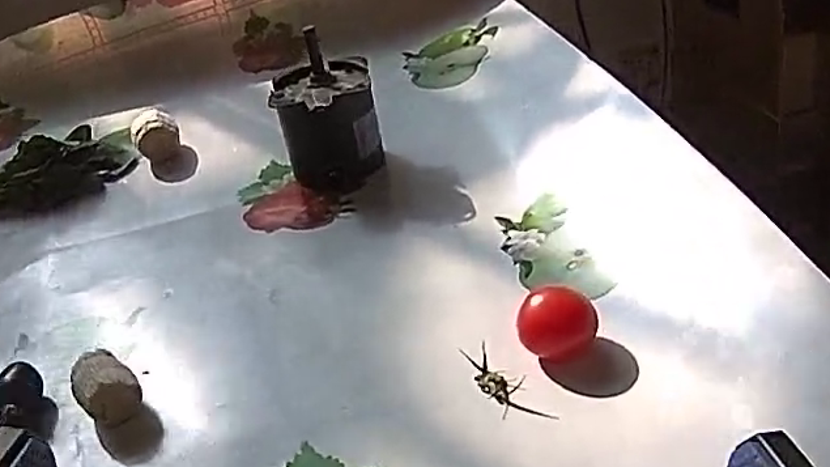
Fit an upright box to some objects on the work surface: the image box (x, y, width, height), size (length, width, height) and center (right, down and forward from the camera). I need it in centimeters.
red tomato: [515, 286, 84, 75]; [2.9, 1.7, 2.5]; [5.7, 4.0, 31.3] cm

